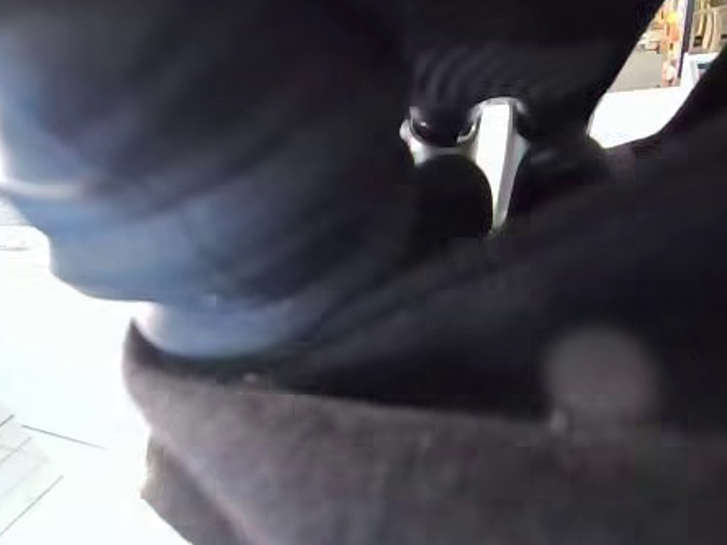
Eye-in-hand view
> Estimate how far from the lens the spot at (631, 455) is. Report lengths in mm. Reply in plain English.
From the viewpoint of this photo, the spot at (631, 455) is 56 millimeters away.
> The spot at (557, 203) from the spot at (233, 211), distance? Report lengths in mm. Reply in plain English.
The segment joining the spot at (557, 203) and the spot at (233, 211) has a length of 44 millimeters.
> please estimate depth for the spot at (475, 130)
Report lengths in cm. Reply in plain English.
The depth of the spot at (475, 130) is 9.8 centimeters.
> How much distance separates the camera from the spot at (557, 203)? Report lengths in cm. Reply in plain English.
The spot at (557, 203) lies at roughly 7.0 centimeters from the camera.
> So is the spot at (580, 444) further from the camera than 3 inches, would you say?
no
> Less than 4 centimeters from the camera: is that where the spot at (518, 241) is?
no
